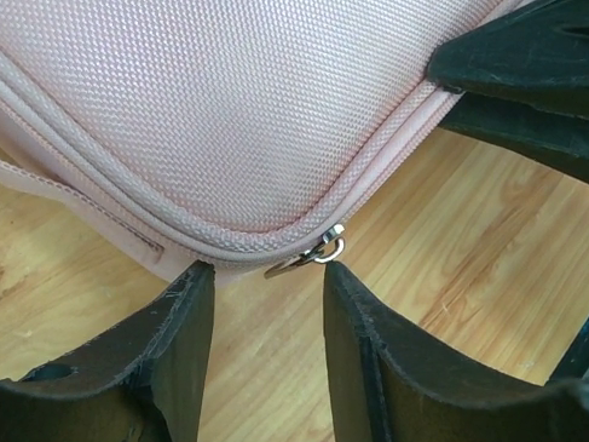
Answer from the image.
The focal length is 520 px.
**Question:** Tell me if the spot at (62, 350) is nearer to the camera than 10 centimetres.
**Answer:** no

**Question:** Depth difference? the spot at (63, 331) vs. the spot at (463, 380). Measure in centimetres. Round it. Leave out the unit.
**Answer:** 12

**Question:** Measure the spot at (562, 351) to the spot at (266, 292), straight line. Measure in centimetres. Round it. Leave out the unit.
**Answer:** 16

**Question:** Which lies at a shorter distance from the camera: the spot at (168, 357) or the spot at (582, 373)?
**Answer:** spot at (168, 357)

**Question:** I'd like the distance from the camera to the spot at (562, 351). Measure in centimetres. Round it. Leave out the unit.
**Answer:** 27

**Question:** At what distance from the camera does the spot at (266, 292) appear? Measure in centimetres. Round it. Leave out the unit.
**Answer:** 22

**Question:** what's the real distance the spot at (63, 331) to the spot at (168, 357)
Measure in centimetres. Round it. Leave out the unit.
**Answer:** 13

